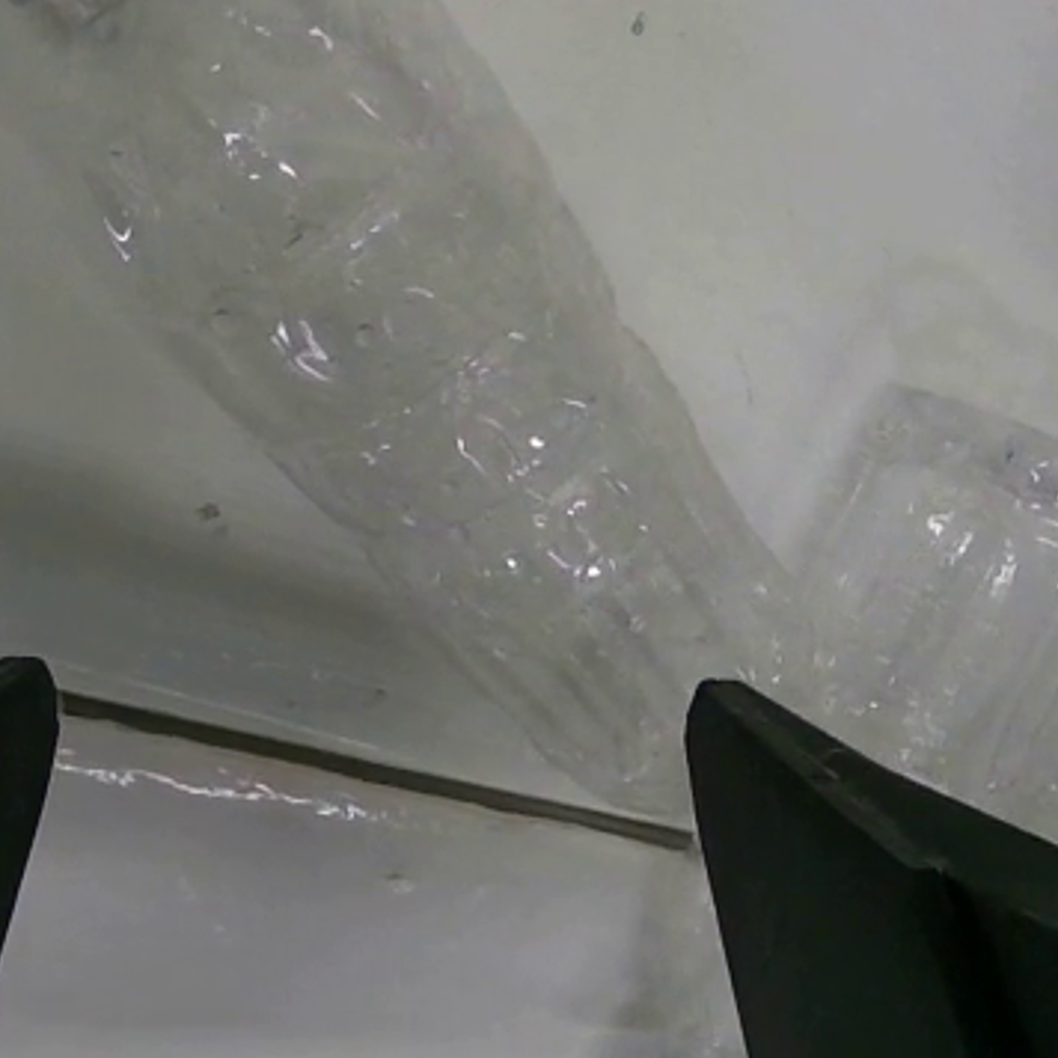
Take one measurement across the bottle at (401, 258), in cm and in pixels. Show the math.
True size ~ 7.7 cm
Edge pixels: (208, 388), (544, 164)
Size in the image = sqrt((544 - 208)**2 + (388 - 164)**2) = 404 px
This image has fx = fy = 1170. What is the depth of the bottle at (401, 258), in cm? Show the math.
Depth = focal length * true size / size in the image = 1170 * 7.7 / 404 = 22.3 cm
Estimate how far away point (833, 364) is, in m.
0.272
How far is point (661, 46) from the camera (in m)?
0.221
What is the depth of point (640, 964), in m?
0.340
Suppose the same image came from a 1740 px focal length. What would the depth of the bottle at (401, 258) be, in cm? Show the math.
Depth = focal length * true size / size in the image = 1740 * 7.7 / 404 = 33.2 cm
